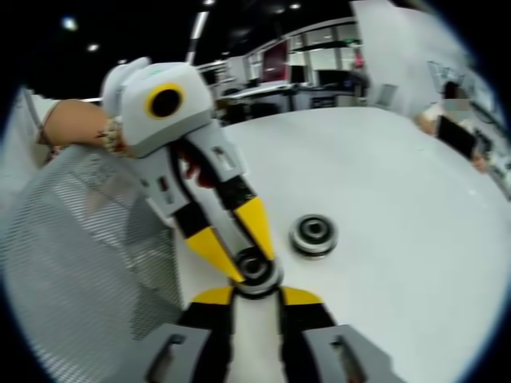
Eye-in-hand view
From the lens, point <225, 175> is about 5 inches away.
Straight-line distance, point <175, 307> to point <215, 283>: 2 inches.
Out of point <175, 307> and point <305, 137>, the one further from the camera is point <305, 137>.
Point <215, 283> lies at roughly 5 inches from the camera.
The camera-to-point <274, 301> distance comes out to 5 inches.
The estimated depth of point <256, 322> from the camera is 4 inches.
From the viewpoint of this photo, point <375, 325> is 3 inches away.
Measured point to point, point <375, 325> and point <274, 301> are 4 inches apart.
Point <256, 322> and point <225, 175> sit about 5 inches from each other.
